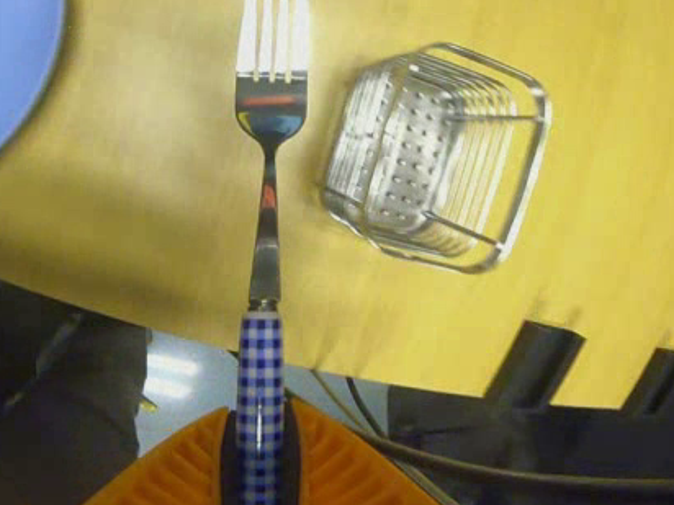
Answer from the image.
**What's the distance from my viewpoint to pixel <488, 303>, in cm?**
36.9

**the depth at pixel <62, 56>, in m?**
0.267

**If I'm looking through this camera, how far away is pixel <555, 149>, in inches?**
13.9

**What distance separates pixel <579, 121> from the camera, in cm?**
35.3

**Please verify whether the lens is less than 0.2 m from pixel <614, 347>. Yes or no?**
no

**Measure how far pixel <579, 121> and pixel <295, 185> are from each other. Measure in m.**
0.215

